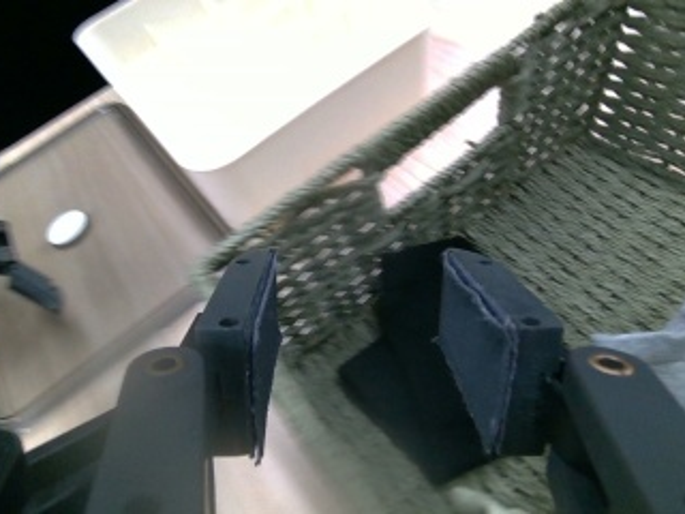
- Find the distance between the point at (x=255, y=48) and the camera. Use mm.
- 467 millimetres
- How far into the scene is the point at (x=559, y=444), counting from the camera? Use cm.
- 7.3 centimetres
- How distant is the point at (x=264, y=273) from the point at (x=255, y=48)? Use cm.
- 43.7 centimetres
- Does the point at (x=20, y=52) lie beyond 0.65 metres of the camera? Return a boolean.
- true
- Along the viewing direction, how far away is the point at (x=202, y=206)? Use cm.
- 36.0 centimetres
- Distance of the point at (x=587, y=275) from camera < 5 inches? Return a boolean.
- false
